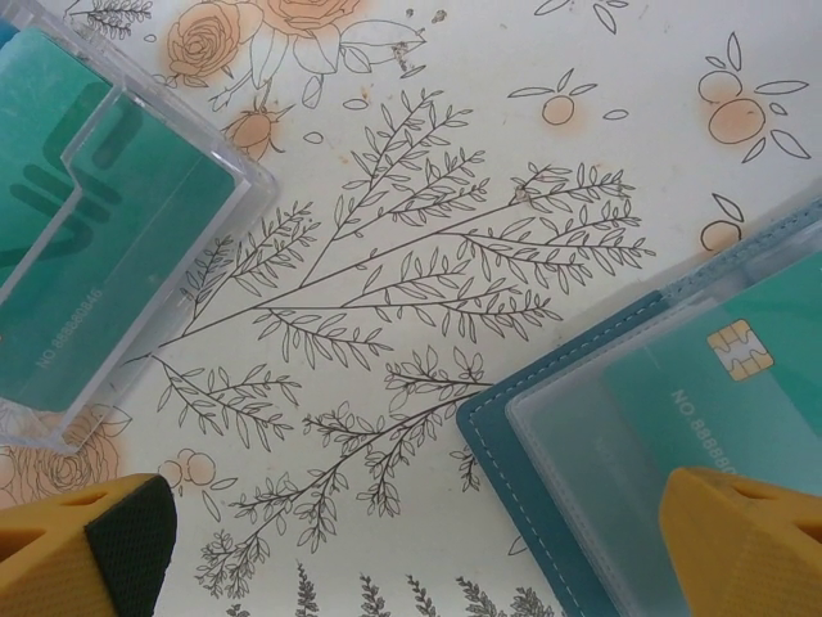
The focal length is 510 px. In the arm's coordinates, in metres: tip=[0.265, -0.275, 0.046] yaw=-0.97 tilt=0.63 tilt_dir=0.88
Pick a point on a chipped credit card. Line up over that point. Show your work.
Chipped credit card: at (757, 374)
Where the gripper would land: (445, 466)
Error right in the image ≈ 0.070 m
Error up in the image ≈ 0.022 m
Image right, in the arm's axes = (cos(yaw), sin(yaw)) = (cos(-0.97), sin(-0.97)) = (0.565, -0.825)
Image up, in the arm's axes = (-sin(yaw), cos(yaw)) = (0.825, 0.565)
Move = error right × image right + error up × image up = 0.070 × (0.565, -0.825) + 0.022 × (0.825, 0.565) = (0.058, -0.045) m
Goal = tip + move = (0.265, -0.275) + (0.058, -0.045) = (0.323, -0.320) m
Length of the move = √(0.058² + (-0.045)²) = 0.073 m
Already lined up (within 0.02 m)? 0.073 ≥ 0.02, so no
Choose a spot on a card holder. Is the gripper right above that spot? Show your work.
Card holder: at (552, 437)
Where the gripper would land: (445, 466)
Error right in the image ≈ 0.026 m
Error up in the image ≈ 0.009 m
Image right, in the arm's axes = (cos(yaw), sin(yaw)) = (cos(-0.97), sin(-0.97)) = (0.565, -0.825)
Image up, in the arm's axes = (-sin(yaw), cos(yaw)) = (0.825, 0.565)
Move = error right × image right + error up × image up = 0.026 × (0.565, -0.825) + 0.009 × (0.825, 0.565) = (0.022, -0.016) m
Goal = tip + move = (0.265, -0.275) + (0.022, -0.016) = (0.287, -0.291) m
Length of the move = √(0.022² + (-0.016)²) = 0.027 m
Lined up (within 0.02 m)? 0.027 ≥ 0.02, so no
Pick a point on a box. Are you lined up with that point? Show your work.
Box: at (103, 217)
Where the gripper would land: (445, 466)
Error right in the image ≈ -0.083 m
Error up in the image ≈ 0.065 m
Image right, in the arm's axes = (cos(yaw), sin(yaw)) = (cos(-0.97), sin(-0.97)) = (0.565, -0.825)
Image up, in the arm's axes = (-sin(yaw), cos(yaw)) = (0.825, 0.565)
Move = error right × image right + error up × image up = -0.083 × (0.565, -0.825) + 0.065 × (0.825, 0.565) = (0.007, 0.105) m
Goal = tip + move = (0.265, -0.275) + (0.007, 0.105) = (0.272, -0.170) m
Length of the move = √(0.007² + 0.105²) = 0.105 m
Lined up (within 0.02 m)? 0.105 ≥ 0.02, so no
